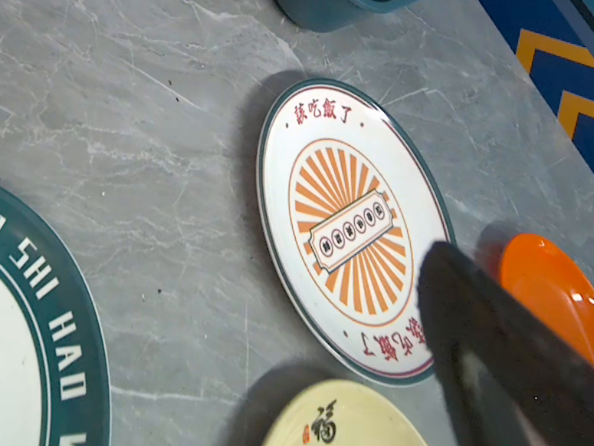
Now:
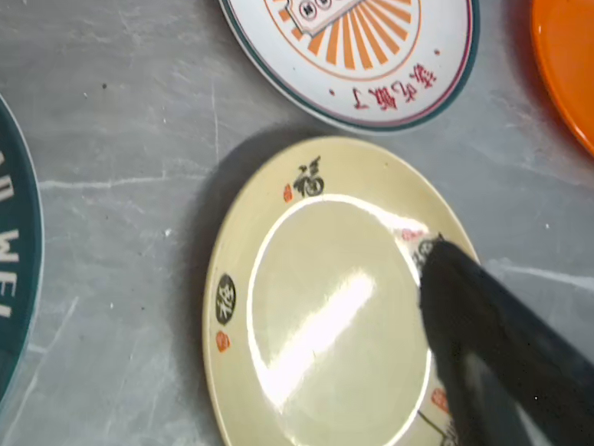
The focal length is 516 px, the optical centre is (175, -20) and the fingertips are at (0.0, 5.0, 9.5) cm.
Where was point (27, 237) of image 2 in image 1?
[94, 442]
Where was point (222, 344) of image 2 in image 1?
out of view
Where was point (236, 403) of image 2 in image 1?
out of view
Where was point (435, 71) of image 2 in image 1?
[426, 327]
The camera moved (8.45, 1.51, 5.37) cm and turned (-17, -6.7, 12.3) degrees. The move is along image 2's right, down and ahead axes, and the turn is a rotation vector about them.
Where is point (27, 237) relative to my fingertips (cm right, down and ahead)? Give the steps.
Match in image 1: (94, 442)
Lens distortion: small
Corrected for the turn = (94, 442) rotated by (17, 6.7, -12.3) degrees = (231, 219)
Disparity in x = 231 - 27 = 204 px
Pixels from centre = 231 - 175 = 56 px
Depth = (focal length * move right - pixels from centre * move ahead) / disparity = (516 * 8.45 - 56 * 5.37) / 204 = (4360.2 - 300.72) / 204 = 4059.48 / 204 = 19.9 cm
Right of the camera ≈ -5.7 cm
Down from the camera ≈ 9.3 cm
From the fingertips = (right, down, depth) - fingertips = (-5.7, 9.3, 19.9) - (0.0, 5.0, 9.5) = (-5.7, 4.3, 10.4) cm
Between the fingers? no
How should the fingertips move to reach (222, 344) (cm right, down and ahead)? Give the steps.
Match in image 1: out of view, so can't triangulate
Estimated depth ≈ 22.0 cm
Right of the camera ≈ 2.0 cm
Down from the camera ≈ 14.5 cm
From the fingertips = (right, down, depth) - fingertips = (2.0, 14.5, 22.0) - (0.0, 5.0, 9.5) = (2.0, 9.5, 12.5) cm
Between the fingers? no
